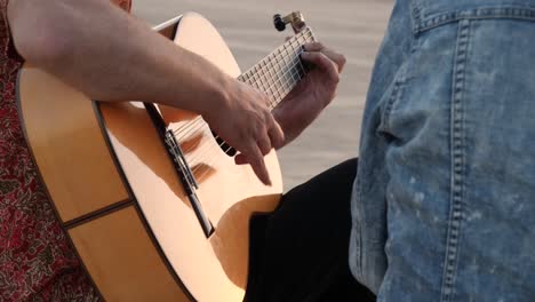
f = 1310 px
How long does the guitar bridge near (181, 168) measure from end to end?
A) 0.34 meters
B) 0.18 meters
C) 0.10 meters
B
